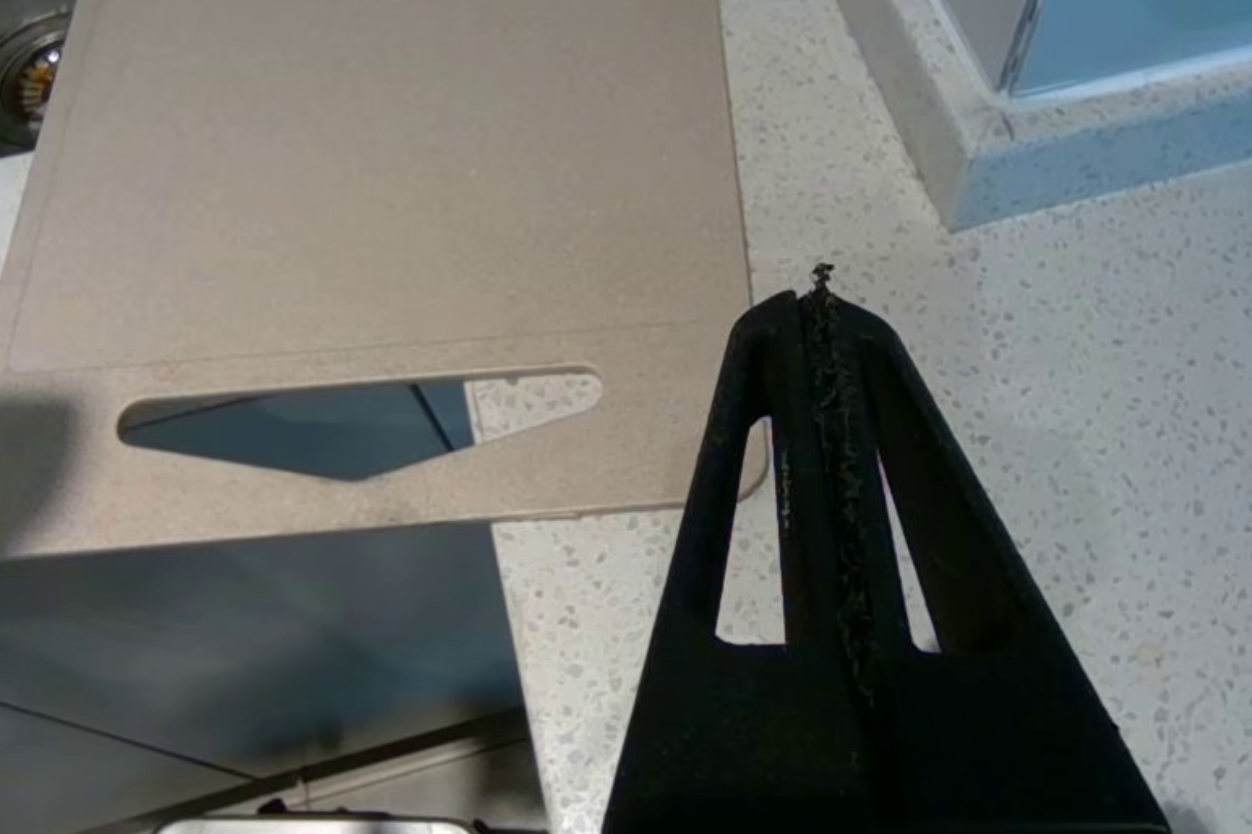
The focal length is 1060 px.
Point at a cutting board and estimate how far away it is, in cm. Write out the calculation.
Location: (386, 169)
Endpoints: (33, 168), (733, 168)
Apparent span = 733 − 33 = 700 px
Actual span ≈ 26.0 cm
Distance = focal length × actual span / apparent span = 1060 × 26.0 / 700 = 39.4 cm
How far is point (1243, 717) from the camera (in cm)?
29.0
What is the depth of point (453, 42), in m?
0.408
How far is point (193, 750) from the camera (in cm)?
85.3
